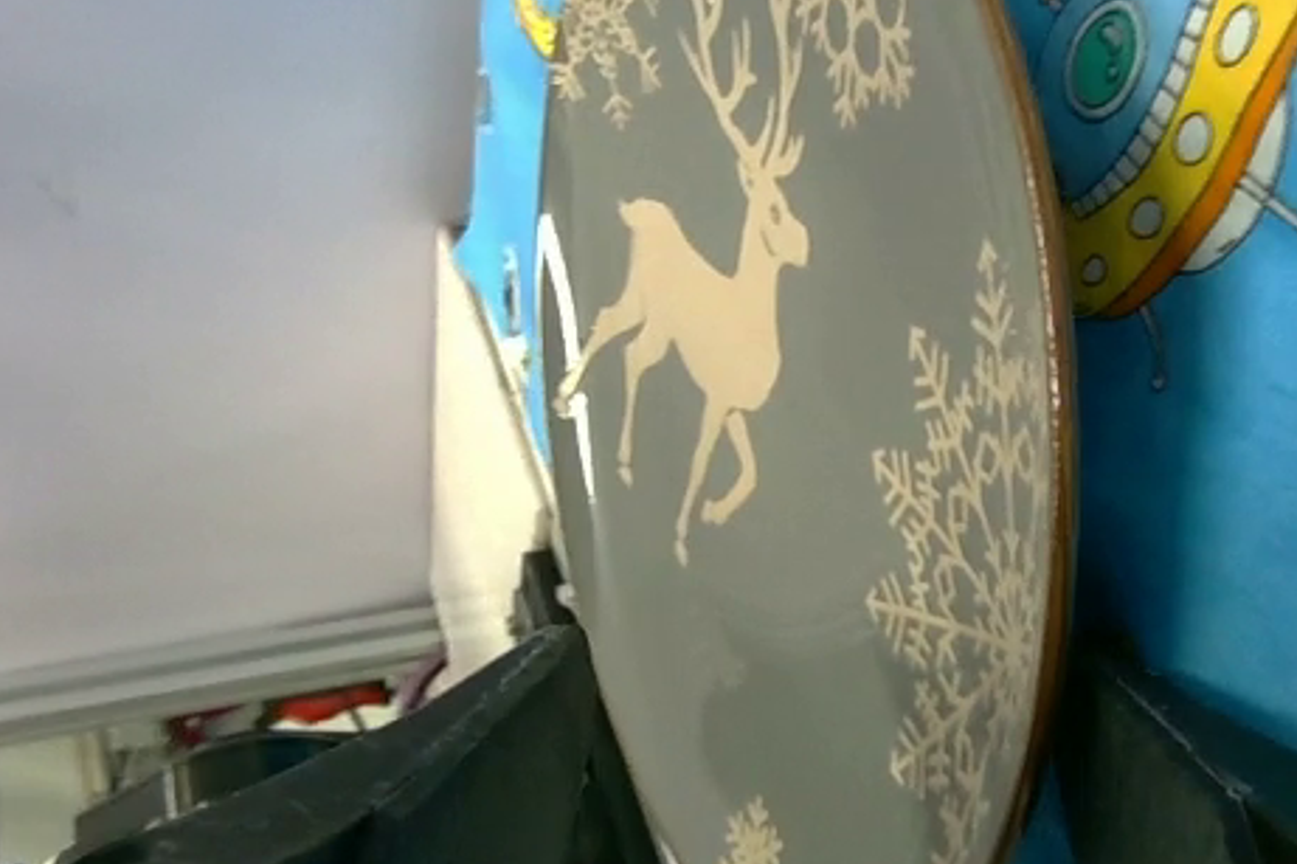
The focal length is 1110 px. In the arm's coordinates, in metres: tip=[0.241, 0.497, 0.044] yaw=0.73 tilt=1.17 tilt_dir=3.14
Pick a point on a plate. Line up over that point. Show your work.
Plate: at (808, 367)
Where the gripper would land: (943, 622)
Gap right in the picture ≈ -0.046 m
Gap up in the picture ≈ 0.033 m
Picture right, in the arm's axes = (cos(yaw), sin(yaw)) = (cos(0.73), sin(0.73)) = (0.745, 0.667)
Picture up, in the arm's axes = (-sin(yaw), cos(yaw)) = (-0.667, 0.745)
Move = gap right × picture right + gap up × picture up = -0.046 × (0.745, 0.667) + 0.033 × (-0.667, 0.745) = (-0.056, -0.006) m
Goal = tip + move = (0.241, 0.497) + (-0.056, -0.006) = (0.185, 0.491) m
Distance to move = √((-0.056)² + (-0.006)²) = 0.056 m
Lined up before moving (within 0.02 m)? 0.056 ≥ 0.02, so no
